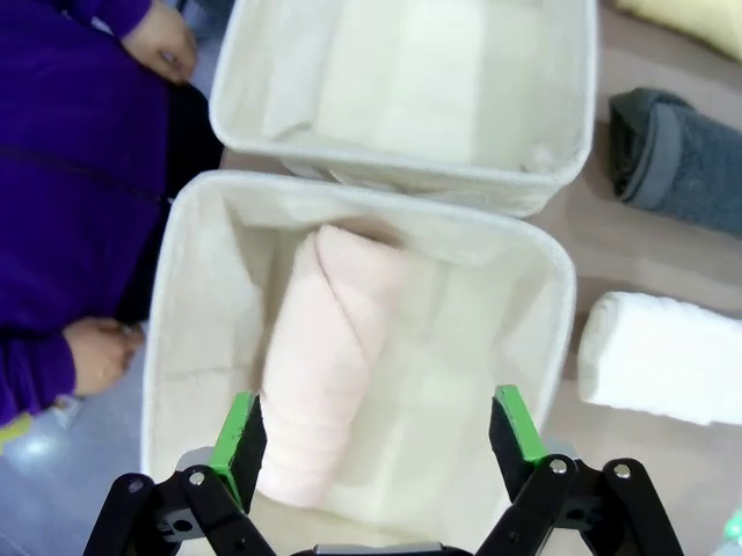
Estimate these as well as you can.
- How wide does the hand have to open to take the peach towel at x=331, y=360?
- 7.5 cm
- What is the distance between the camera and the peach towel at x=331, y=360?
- 26.8 cm
